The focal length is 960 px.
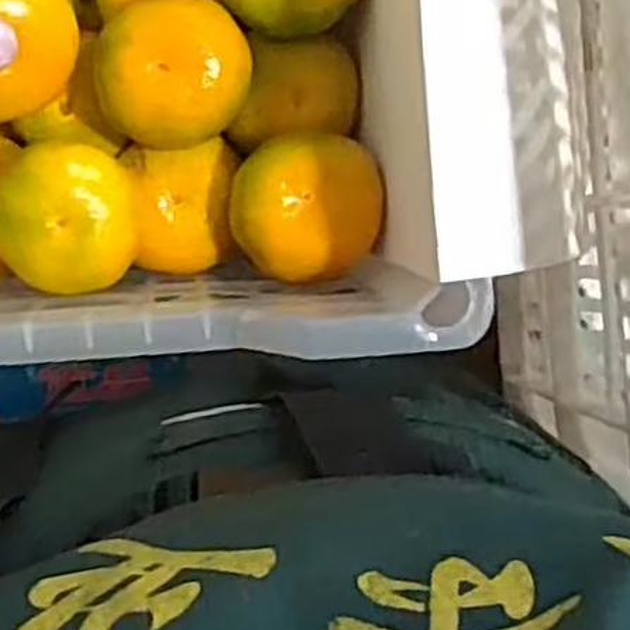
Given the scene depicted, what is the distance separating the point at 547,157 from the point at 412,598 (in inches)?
9.53

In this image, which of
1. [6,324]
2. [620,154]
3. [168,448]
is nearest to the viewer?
[168,448]

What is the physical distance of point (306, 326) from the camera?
0.372 metres

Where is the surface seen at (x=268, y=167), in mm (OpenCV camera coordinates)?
(-20, -64, 415)

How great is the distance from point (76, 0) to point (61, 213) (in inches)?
5.54

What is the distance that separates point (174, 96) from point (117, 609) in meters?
0.259

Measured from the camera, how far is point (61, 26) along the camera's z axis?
0.390 metres

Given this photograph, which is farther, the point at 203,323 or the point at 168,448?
the point at 203,323

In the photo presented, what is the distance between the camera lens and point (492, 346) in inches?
23.49

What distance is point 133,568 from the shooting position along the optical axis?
207 millimetres

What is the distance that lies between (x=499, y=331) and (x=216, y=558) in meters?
0.415

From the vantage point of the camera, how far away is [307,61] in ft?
1.470

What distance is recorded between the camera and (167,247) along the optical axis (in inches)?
17.54

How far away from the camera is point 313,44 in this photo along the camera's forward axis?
0.450 metres

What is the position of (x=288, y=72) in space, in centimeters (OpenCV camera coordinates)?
(-1.3, -11.3, 44.7)

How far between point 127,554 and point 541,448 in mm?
170

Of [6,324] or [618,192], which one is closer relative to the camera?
[6,324]

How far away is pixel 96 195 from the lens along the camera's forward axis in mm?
402

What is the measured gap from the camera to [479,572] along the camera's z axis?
0.191 meters

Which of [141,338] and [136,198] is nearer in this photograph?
[141,338]

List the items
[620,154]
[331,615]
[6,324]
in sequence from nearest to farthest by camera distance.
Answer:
1. [331,615]
2. [6,324]
3. [620,154]

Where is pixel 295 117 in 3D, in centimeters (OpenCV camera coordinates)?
(-1.0, -9.2, 44.7)

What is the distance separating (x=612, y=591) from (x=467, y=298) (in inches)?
7.79
